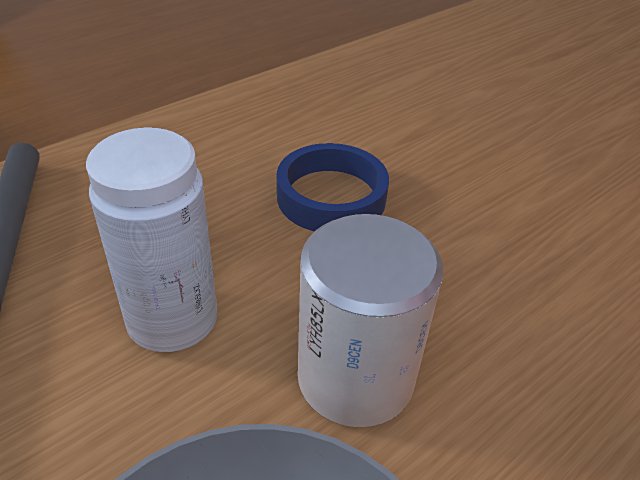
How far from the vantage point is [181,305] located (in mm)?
365

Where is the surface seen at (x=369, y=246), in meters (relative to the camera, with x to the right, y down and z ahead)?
(0.026, 0.003, 0.317)

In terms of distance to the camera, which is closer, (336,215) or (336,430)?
(336,430)

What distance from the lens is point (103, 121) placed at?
83.40 inches

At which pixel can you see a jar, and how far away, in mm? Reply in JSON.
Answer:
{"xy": [155, 236], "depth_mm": 322}

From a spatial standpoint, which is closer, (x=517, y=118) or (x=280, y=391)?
(x=280, y=391)

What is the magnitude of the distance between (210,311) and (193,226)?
0.078 meters

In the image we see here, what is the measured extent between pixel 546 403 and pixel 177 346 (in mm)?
236

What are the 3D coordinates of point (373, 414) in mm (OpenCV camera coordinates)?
(31, 100, 349)

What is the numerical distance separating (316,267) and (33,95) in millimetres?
2257

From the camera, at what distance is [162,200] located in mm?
312

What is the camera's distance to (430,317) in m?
0.316

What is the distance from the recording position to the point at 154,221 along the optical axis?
0.316 m

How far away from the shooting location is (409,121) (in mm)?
617

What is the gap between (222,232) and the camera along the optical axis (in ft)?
1.586

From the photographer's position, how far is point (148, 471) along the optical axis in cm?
29.4

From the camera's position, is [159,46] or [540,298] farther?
[159,46]

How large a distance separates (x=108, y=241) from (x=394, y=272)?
0.157 metres
